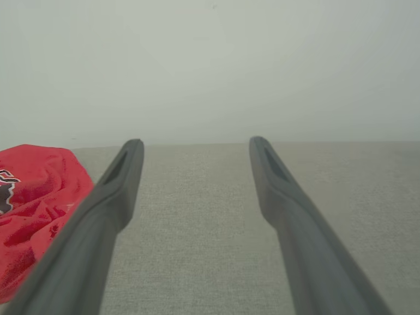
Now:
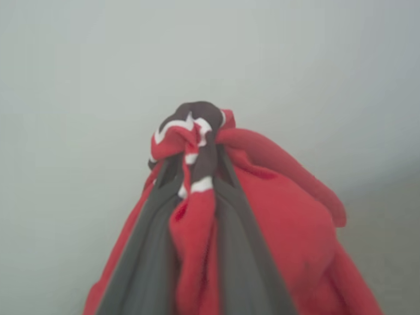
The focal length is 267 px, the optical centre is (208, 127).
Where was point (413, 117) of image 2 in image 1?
[366, 80]
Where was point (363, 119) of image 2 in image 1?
[317, 68]
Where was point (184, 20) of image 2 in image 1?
out of view
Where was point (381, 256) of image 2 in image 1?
[281, 153]
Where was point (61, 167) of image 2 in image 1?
[54, 42]
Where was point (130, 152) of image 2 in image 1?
[111, 43]
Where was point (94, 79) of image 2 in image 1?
out of view
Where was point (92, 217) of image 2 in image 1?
[70, 95]
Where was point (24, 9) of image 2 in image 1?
out of view
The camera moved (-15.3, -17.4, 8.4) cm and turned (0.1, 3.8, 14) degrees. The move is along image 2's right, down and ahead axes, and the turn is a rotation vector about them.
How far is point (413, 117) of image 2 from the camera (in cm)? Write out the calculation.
In image 1: (366, 80)
Lens distortion: too large to triangulate
Estimated depth ≈ 58.2 cm
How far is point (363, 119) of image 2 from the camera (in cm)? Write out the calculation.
In image 1: (317, 68)
Lens distortion: small
Corrected for the turn = (317, 68) rotated by (-0.1, -3.8, -14) degrees = (280, 48)
Disparity in x = 280 - 363 = -83 px
Pixels from centre = 280 - 208 = 72 px
Depth = (focal length · move right - pixels from centre · move ahead) / disparity = (267 · (-15.3) - 72 · 8.4) / (-83) = (-4085.1 - 604.8) / (-83) = -4689.9 / (-83) = 56.5 cm
